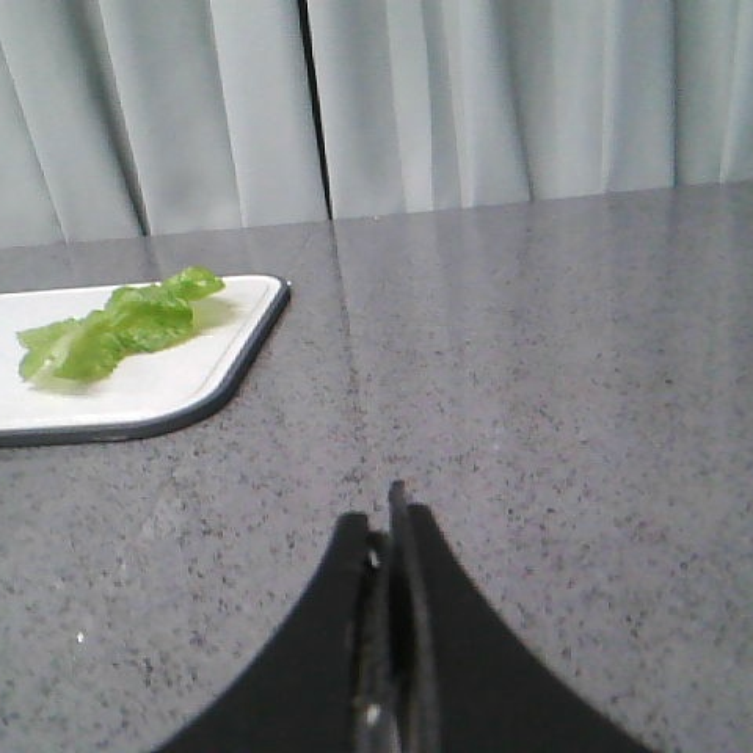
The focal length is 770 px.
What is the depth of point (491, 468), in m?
0.330
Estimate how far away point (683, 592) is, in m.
0.252
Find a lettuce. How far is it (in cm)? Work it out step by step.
Pixel: (151, 317)
Edge pixels: (19, 373), (223, 283)
Apparent size = √((223 - 19)² + (373 - 283)²) = 223 px
Real size ≈ 13.5 cm
Distance = focal length × real size / apparent size = 770 × 13.5 / 223 = 46.6 cm
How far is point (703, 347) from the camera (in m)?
0.415
